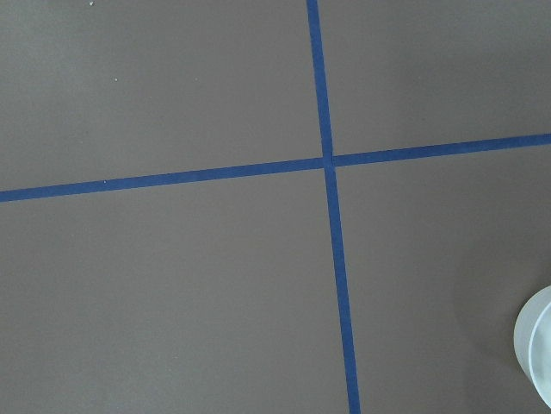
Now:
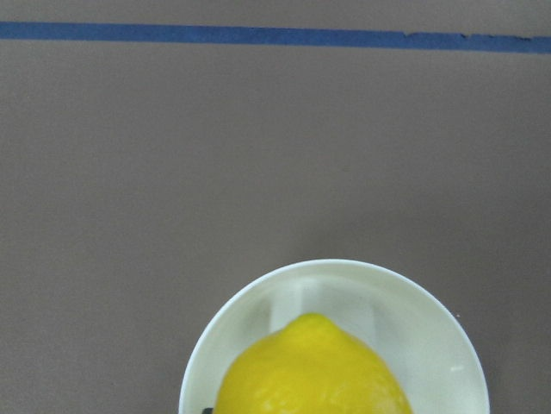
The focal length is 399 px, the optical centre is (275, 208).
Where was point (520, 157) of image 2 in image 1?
out of view
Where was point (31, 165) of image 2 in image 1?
[402, 229]
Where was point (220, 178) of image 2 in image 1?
[519, 226]
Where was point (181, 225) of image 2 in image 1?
[498, 256]
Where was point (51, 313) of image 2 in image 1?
[428, 314]
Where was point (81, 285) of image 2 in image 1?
[443, 297]
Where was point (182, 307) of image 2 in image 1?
[504, 304]
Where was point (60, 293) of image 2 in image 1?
[432, 302]
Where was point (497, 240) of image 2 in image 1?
out of view
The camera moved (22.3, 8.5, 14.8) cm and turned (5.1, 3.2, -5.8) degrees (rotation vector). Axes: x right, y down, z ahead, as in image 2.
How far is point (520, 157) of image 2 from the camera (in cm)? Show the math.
Same point in image 1: out of view, so can't triangulate
Estimated depth ≈ 21.6 cm
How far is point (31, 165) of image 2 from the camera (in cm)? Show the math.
Same point in image 1: (402, 229)
Lens distortion: small
Corrected for the turn = (402, 229) rotated by (-5.1, -3.2, 5.8) degrees = (374, 276)
Shift in x = 374 - 31 = 343 px
Pixels from centre = 374 - 275 = 99 px
Depth = (focal length * move right - pixels from centre * move ahead) / shift = (399 * 22.3 - 99 * 14.8) / 343 = (8897.7 - 1465.2) / 343 = 7432.5 / 343 = 21.7 cm
